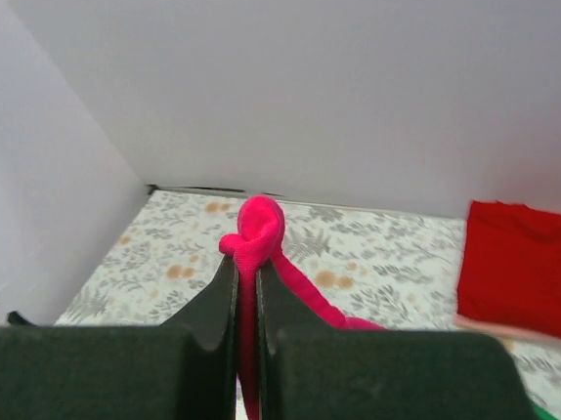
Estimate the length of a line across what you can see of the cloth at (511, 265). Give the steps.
Actual size ~ 21.0 cm
Endpoints: (511, 205), (511, 334)
Size in the image = 334 - 205 = 129 px
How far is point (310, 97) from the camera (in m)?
0.697
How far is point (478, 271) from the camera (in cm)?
59.6
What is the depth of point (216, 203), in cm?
101.3
